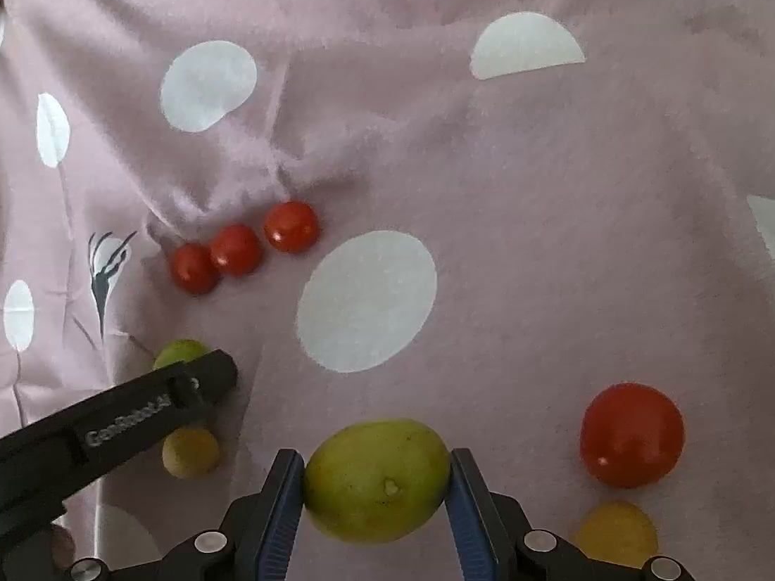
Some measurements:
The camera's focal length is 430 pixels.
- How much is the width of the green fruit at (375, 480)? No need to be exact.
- About 36 mm
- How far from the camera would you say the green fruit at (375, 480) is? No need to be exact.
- About 98 mm
